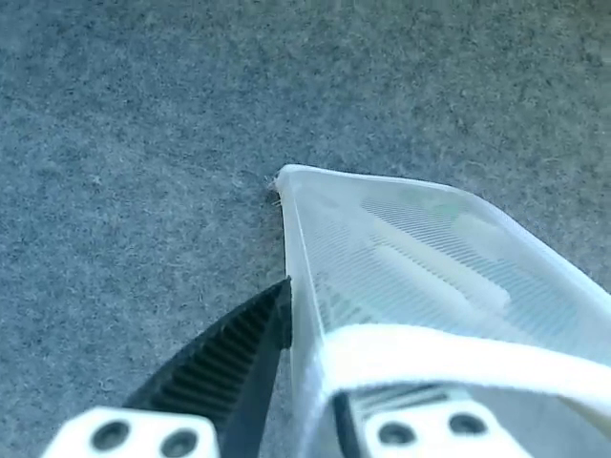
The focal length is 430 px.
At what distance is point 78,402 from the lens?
11.08 inches

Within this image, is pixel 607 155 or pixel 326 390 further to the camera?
pixel 607 155

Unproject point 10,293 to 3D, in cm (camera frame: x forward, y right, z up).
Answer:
(28.3, -19.3, -4.2)

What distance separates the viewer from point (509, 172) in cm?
29.2

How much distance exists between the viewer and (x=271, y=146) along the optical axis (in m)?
0.289

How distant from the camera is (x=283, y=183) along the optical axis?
28.7cm

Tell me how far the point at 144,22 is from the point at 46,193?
0.430ft

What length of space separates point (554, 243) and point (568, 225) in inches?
0.63

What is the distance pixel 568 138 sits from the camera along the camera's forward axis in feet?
0.964

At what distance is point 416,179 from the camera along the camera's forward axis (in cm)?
28.9

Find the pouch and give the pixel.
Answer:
(430, 257)

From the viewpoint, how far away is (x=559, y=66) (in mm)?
295

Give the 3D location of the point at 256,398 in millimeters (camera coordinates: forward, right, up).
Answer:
(98, -11, -39)

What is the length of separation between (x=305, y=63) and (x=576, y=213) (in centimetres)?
20.8

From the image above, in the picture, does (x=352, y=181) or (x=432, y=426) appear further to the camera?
(x=352, y=181)

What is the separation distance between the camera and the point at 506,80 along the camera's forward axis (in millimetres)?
294

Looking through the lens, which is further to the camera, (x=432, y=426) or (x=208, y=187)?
(x=208, y=187)

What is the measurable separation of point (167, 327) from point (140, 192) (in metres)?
0.091
